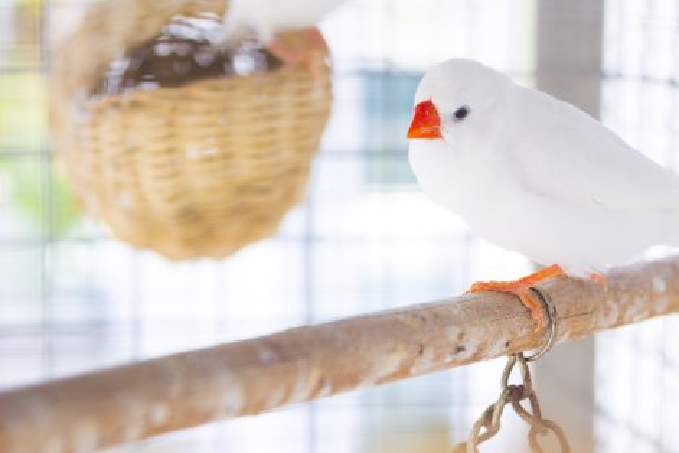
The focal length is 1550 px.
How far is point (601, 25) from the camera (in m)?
0.78
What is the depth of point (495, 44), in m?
0.81
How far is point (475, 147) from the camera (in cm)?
47.9
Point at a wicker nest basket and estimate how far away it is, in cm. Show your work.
Pixel: (183, 130)
Endpoints: (68, 38), (284, 211)
Apparent size = sqrt((284 - 68)^2 + (211 - 38)^2) = 277 px
Actual size ≈ 11.0 cm
Distance = focal length * actual size / apparent size = 1550 * 11.0 / 277 = 61.6 cm
